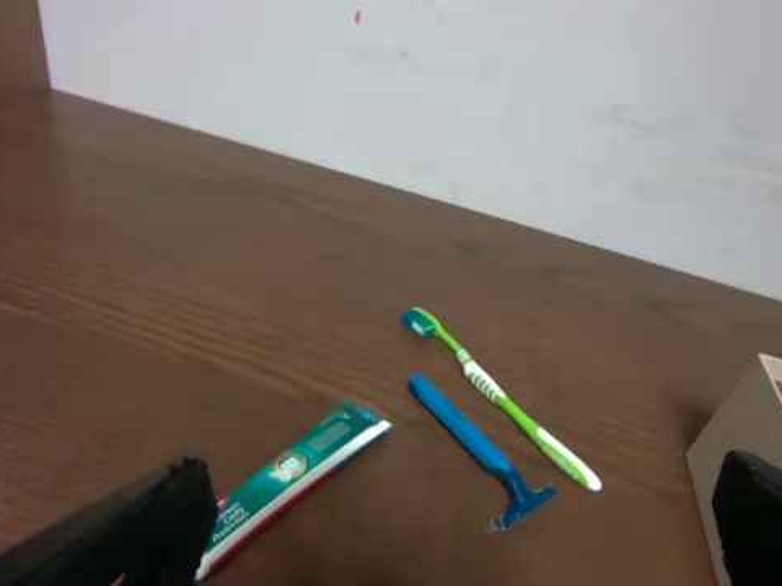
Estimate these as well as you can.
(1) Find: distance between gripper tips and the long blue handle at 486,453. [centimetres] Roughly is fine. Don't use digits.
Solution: Twenty-one centimetres
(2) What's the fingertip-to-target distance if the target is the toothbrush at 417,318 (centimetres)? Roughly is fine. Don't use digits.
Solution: Thirty-one centimetres
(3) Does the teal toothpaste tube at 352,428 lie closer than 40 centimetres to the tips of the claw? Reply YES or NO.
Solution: YES
